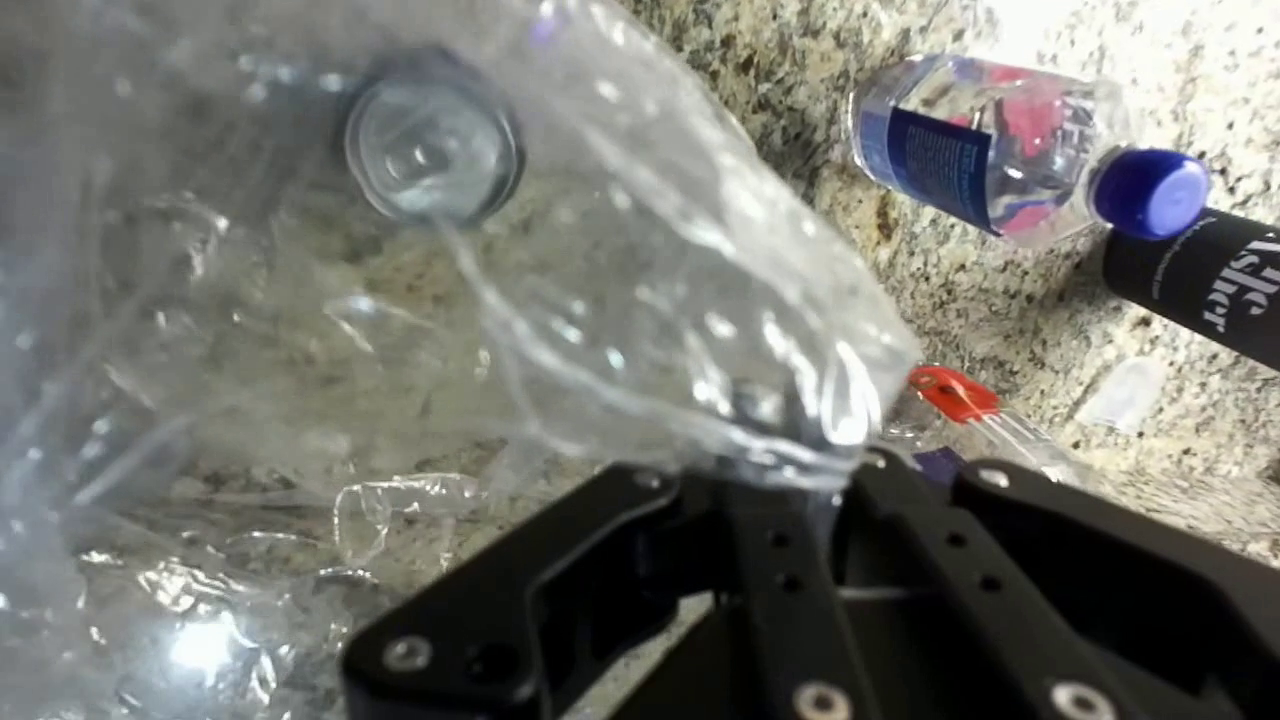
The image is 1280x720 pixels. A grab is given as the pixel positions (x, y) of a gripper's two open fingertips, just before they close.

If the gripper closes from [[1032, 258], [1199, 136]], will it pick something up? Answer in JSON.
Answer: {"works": true}

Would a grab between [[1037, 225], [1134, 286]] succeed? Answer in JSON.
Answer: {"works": false, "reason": "slips"}

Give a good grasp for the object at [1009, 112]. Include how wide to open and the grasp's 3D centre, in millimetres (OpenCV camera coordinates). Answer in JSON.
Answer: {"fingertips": [[1041, 264], [1169, 85]], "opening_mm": 73, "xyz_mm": [171, -68, 274]}

